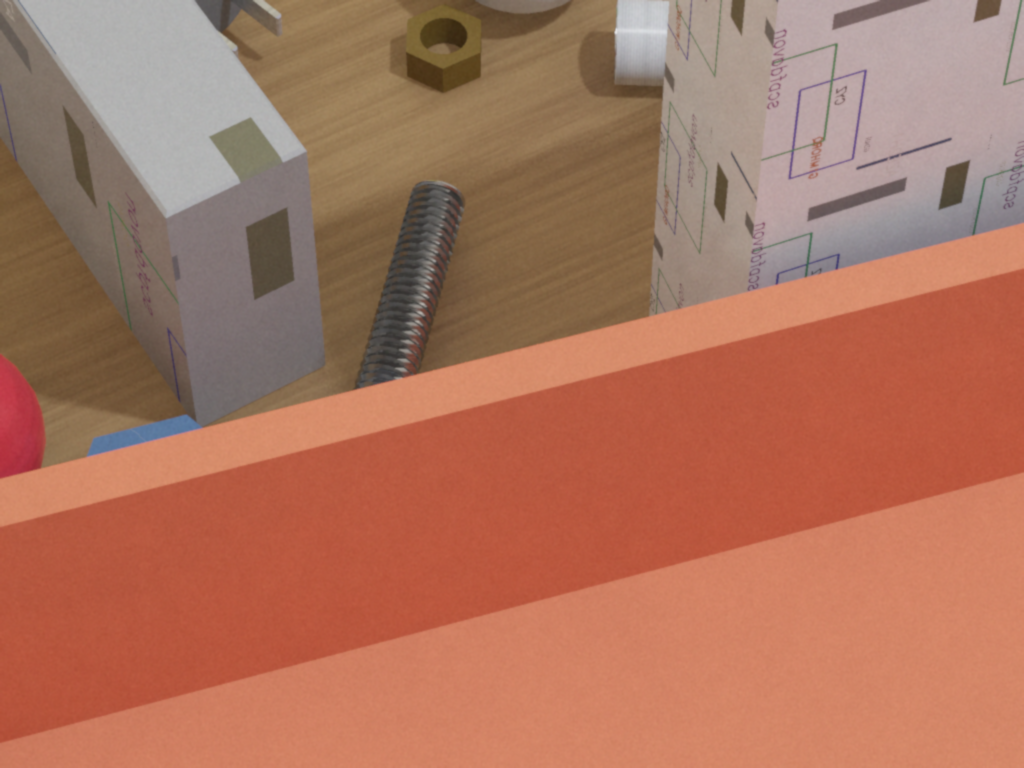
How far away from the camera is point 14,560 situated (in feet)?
1.723

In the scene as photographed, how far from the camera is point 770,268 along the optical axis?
551 millimetres

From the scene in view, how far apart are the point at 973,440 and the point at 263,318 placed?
0.140 meters

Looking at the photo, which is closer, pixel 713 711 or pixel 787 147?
pixel 787 147

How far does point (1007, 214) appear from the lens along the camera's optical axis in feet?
1.860

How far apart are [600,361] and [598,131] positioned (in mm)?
135

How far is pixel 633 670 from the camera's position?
58.2 centimetres

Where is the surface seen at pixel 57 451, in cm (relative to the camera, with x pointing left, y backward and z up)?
(9.1, -61.4, -1.4)

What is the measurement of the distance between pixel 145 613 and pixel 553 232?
140 millimetres

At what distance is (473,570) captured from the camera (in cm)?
57.4

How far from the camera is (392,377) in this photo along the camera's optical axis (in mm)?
607

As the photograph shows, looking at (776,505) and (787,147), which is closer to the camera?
(787,147)

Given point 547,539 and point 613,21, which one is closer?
point 547,539

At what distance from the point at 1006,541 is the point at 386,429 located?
0.459ft

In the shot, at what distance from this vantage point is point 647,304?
2.081ft

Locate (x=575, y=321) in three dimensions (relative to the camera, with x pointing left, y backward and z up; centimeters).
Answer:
(-1.3, -63.2, 1.3)

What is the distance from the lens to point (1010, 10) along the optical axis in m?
0.516
